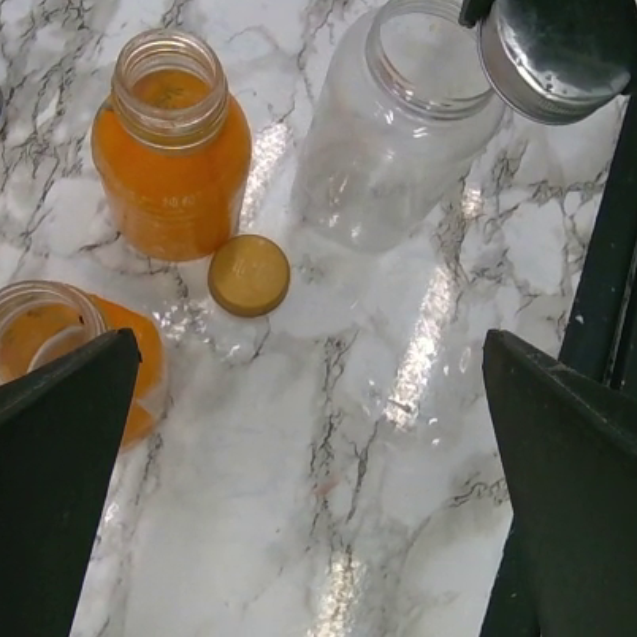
[request] Of the silver lid located at x=560, y=30 or the jar located at x=168, y=140, which would a right-moving sweep hit last?
[reply] the silver lid
[request] Which way, rightward or leftward in the camera's view, must the jar located at x=168, y=140 be slid to knock into the silver lid located at x=560, y=30?
[reply] rightward
